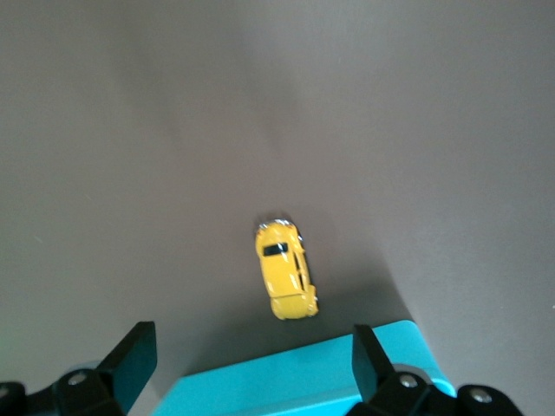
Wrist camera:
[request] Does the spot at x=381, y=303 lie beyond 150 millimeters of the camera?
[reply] yes
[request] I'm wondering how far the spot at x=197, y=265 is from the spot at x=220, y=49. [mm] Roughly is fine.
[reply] 226 millimeters
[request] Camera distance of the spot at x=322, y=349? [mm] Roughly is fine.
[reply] 354 millimeters
